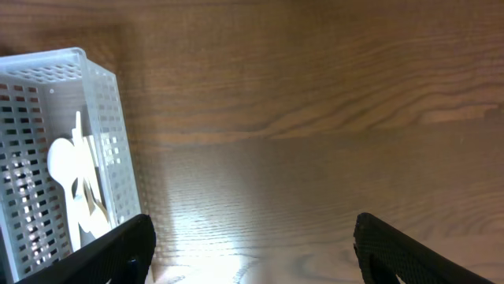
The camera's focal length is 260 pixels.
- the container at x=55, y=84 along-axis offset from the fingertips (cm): 27.7
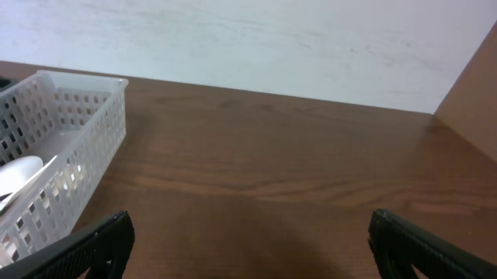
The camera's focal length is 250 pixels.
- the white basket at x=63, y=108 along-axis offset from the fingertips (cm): 28.2
